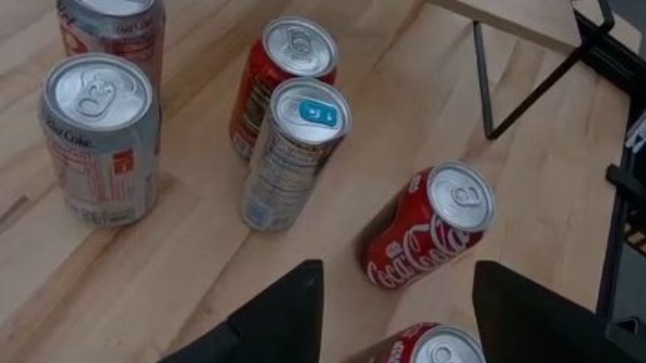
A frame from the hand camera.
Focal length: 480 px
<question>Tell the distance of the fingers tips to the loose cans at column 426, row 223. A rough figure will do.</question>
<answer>221 millimeters</answer>
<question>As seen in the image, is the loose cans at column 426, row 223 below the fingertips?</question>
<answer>no</answer>
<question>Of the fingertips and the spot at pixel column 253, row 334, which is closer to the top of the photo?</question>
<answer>the fingertips</answer>
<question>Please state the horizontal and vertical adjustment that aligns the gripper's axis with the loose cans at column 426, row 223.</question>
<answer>right 36 millimeters; down 71 millimeters</answer>
